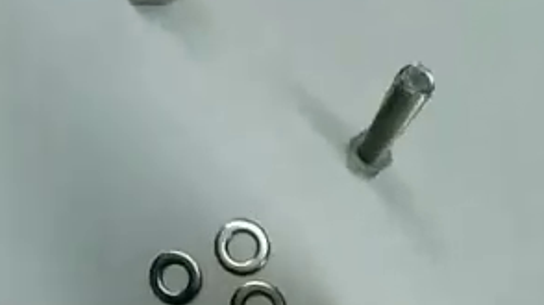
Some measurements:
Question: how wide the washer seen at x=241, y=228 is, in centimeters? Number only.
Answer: 1.9

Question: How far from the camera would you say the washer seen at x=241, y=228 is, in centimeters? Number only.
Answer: 13.6

